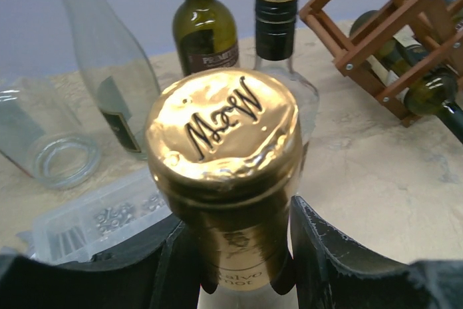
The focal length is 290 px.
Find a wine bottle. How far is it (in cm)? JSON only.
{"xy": [205, 34], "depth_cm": 31.1}
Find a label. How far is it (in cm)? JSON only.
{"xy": [115, 119], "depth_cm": 36.1}
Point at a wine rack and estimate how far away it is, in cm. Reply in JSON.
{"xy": [417, 9], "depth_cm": 29.8}
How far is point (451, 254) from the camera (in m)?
0.357
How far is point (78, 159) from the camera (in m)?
0.398
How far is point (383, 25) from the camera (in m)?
0.308
